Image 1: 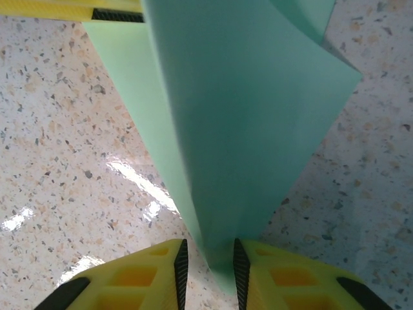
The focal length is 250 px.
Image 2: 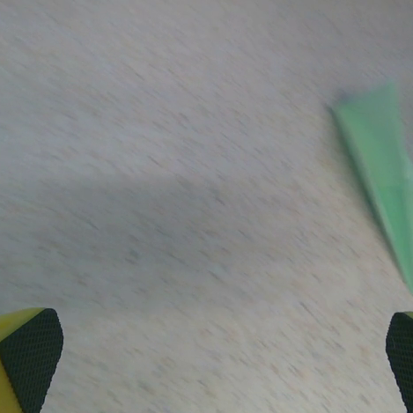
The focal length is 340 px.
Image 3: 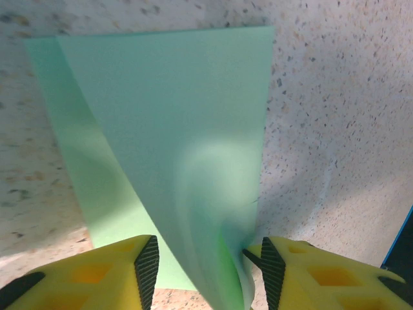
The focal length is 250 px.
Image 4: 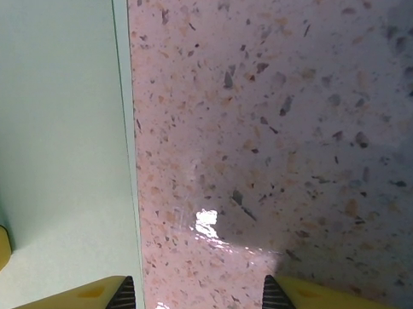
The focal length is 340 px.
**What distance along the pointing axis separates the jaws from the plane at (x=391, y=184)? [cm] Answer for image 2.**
Around 23.9 cm

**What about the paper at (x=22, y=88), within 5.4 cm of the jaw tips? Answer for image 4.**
No

